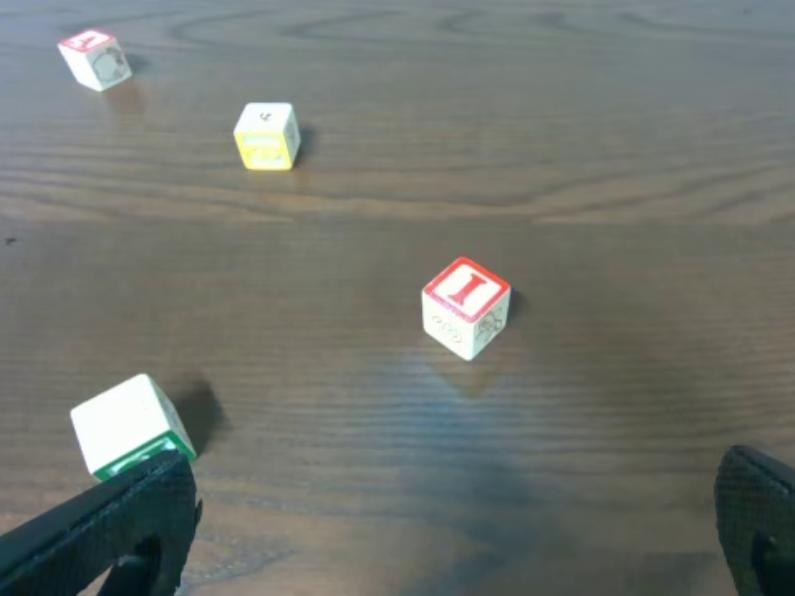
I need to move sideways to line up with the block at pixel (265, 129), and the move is 11.2 centimetres left.
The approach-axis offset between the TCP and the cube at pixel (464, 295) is 14.7 centimetres.
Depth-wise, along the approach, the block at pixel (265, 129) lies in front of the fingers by 26.4 centimetres.
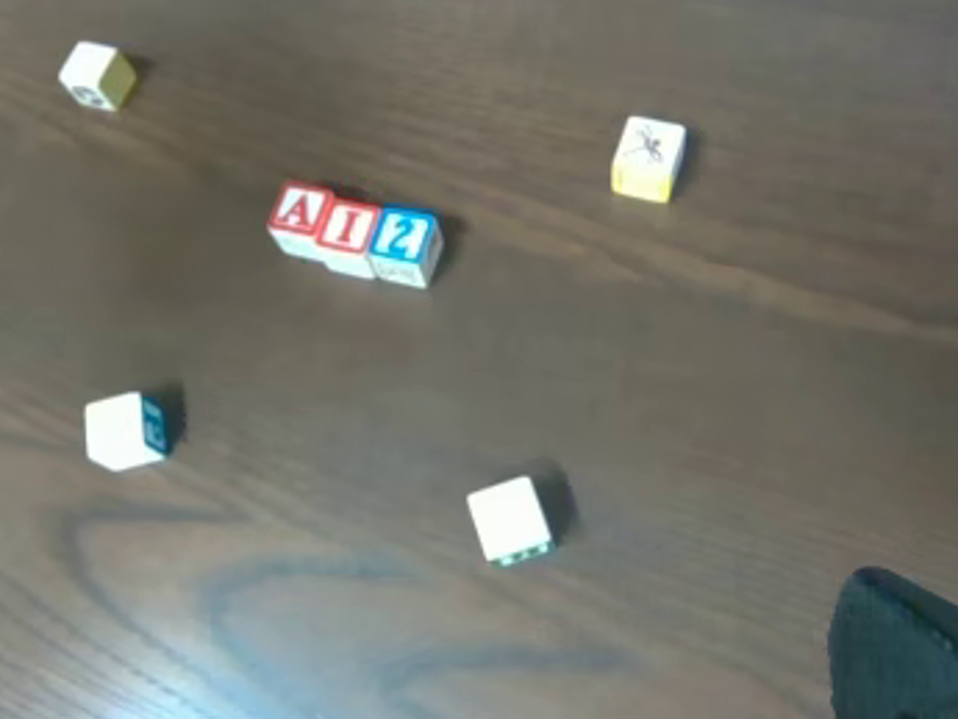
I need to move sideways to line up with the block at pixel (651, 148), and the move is 13.6 centimetres right.
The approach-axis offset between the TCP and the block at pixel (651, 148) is 38.4 centimetres.
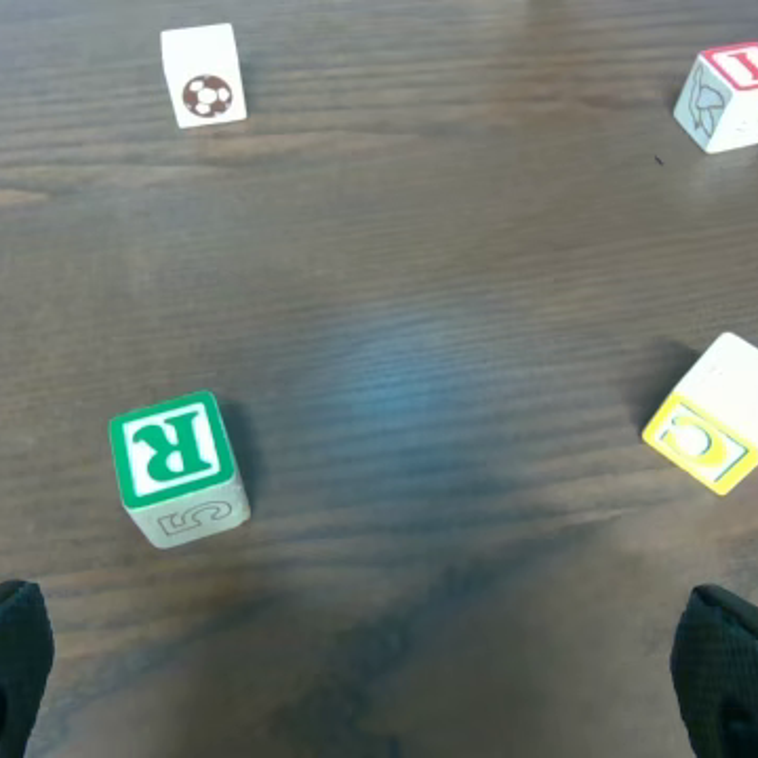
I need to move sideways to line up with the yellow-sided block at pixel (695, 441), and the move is 10.0 centimetres right.
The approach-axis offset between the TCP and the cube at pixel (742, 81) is 22.5 centimetres.
